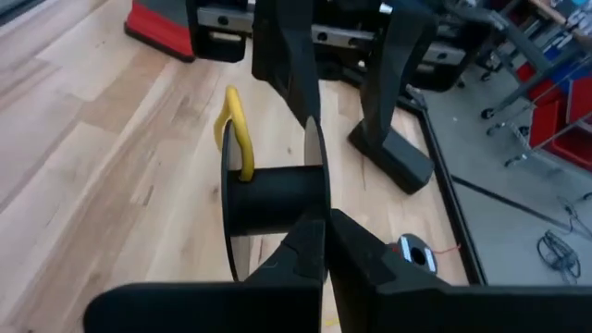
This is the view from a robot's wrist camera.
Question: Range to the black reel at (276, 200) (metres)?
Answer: 0.118 meters

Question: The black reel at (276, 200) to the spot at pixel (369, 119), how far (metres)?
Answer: 0.073 meters

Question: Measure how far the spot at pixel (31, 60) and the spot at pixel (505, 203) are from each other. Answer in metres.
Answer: 2.731 meters

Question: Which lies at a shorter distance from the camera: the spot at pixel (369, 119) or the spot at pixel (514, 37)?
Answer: The spot at pixel (369, 119)

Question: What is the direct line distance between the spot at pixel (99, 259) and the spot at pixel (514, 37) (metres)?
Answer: 3.943 meters

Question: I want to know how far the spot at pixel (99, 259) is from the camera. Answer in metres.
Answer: 0.273 meters

